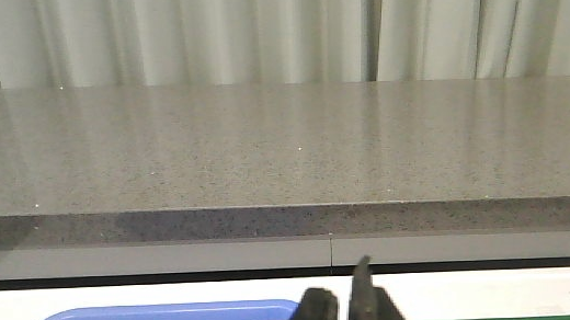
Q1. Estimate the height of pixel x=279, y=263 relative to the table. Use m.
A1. 0.016 m

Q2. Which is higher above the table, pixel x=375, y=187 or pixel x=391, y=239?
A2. pixel x=375, y=187

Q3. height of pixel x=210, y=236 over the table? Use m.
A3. 0.059 m

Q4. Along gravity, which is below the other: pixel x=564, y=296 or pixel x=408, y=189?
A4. pixel x=564, y=296

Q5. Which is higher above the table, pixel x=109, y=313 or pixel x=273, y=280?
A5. pixel x=109, y=313

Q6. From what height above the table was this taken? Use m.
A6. 0.358 m

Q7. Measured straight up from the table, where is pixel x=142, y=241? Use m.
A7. 0.055 m

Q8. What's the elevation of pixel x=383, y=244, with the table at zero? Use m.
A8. 0.038 m

